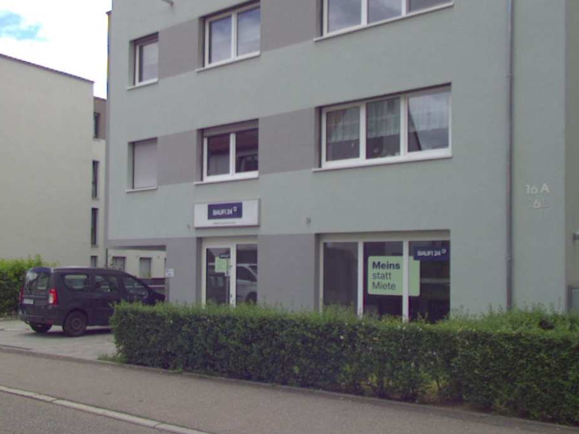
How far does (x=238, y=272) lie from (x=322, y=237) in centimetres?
245

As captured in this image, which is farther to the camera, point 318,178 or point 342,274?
point 342,274

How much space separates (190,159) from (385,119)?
506 centimetres

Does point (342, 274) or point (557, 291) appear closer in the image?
point (557, 291)

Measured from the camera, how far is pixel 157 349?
9.49 metres

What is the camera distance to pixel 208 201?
15.4 meters

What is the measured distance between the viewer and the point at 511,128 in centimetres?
1145

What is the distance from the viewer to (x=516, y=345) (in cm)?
667

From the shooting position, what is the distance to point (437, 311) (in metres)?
17.2

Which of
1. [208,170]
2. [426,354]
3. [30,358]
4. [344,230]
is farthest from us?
[208,170]

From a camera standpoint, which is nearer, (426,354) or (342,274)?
(426,354)

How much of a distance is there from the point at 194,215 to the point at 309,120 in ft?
12.3

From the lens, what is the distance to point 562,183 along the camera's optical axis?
11.1 metres

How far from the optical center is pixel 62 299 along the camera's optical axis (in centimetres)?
1385

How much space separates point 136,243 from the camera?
54.7ft

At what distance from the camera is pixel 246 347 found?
8.59 meters

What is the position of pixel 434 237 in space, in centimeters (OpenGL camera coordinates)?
(270, -40, -1243)

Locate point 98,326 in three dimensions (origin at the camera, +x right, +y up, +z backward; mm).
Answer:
(-4603, -2581, -14810)

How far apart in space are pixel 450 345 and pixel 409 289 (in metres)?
5.56

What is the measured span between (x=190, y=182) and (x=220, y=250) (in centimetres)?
239

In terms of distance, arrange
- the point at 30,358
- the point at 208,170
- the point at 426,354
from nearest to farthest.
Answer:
the point at 426,354
the point at 30,358
the point at 208,170

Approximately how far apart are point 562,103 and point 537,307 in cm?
328

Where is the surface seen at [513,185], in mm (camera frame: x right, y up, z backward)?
(3754, 504, -11411)
